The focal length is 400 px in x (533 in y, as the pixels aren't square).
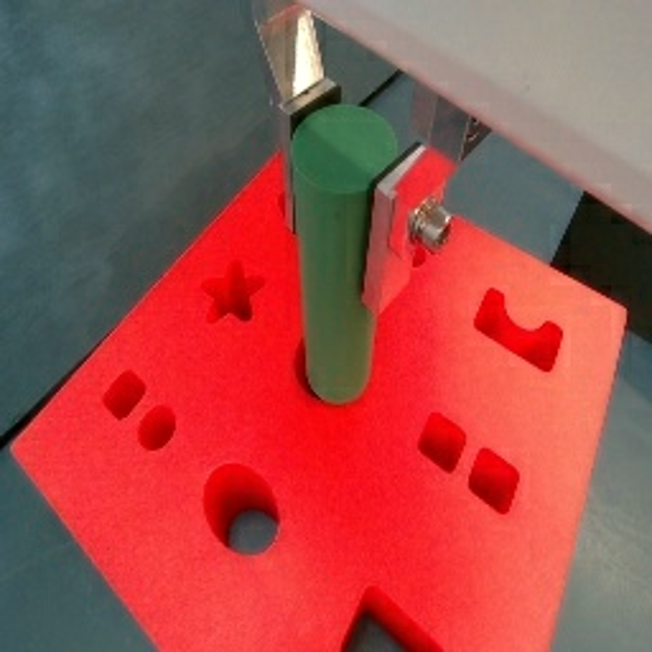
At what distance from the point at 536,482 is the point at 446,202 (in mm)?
205

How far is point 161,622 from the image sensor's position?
0.154m

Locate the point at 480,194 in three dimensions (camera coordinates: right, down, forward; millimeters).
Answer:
(136, -85, 335)

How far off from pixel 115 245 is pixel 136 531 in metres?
0.163

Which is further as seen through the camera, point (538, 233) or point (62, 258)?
point (538, 233)

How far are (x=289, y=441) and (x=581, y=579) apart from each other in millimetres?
158

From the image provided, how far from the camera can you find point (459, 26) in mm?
66

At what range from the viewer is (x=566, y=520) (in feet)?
0.544

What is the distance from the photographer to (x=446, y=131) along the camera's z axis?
0.098 metres

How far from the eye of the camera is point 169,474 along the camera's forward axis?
181 millimetres

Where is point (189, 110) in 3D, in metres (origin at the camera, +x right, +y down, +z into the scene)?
(-0.098, -0.125, 0.302)

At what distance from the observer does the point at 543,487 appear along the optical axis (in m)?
0.173

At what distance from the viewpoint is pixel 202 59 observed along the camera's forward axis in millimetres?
306

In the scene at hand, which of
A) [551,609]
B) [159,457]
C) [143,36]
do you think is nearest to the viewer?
[551,609]

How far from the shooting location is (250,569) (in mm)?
162

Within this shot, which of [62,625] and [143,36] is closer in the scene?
[62,625]

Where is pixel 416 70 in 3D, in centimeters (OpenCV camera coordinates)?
(1.8, -3.7, 7.4)

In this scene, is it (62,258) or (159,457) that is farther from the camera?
(62,258)

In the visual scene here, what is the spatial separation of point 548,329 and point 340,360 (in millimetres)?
126

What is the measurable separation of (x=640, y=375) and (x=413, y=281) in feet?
0.522

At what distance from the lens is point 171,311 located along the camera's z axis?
224 millimetres

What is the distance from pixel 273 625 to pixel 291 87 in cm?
14.6

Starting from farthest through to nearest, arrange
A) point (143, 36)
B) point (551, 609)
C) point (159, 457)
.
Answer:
point (143, 36), point (159, 457), point (551, 609)
